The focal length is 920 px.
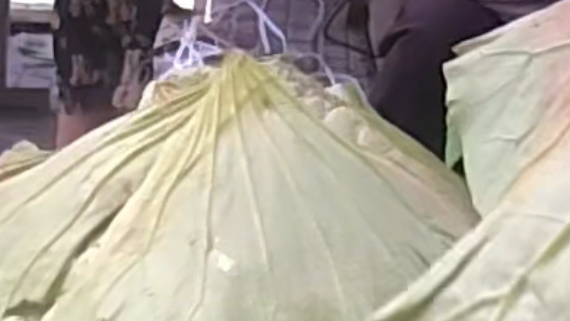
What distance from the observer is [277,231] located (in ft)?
2.110

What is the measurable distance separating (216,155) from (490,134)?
238 mm

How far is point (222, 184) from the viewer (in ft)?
2.165

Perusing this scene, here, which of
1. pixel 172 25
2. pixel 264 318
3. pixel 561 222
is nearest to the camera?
pixel 561 222

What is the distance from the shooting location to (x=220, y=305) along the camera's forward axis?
606mm

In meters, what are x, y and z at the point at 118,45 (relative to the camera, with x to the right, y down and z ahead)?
(-0.186, -0.128, 1.019)

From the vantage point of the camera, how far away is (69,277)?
648mm

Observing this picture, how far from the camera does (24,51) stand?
1467mm

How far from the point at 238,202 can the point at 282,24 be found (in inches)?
40.13

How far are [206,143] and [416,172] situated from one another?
0.172m

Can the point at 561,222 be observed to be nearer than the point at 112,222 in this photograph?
Yes

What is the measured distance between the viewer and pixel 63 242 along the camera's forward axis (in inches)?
26.20

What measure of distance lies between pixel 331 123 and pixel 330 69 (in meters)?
0.789

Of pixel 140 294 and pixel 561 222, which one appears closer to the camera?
pixel 561 222

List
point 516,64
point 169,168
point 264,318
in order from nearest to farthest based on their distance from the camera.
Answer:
point 516,64
point 264,318
point 169,168

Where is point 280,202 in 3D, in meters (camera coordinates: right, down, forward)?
(-0.003, 0.029, 0.657)

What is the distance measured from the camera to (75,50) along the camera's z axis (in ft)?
3.421

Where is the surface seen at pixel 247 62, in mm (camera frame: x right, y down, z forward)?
(-30, -78, 727)

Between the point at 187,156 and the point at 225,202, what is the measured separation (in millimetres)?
49

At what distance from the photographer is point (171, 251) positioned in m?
0.632

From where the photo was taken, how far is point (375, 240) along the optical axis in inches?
25.61

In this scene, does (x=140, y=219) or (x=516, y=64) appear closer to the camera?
(x=516, y=64)

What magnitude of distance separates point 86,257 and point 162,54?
875mm
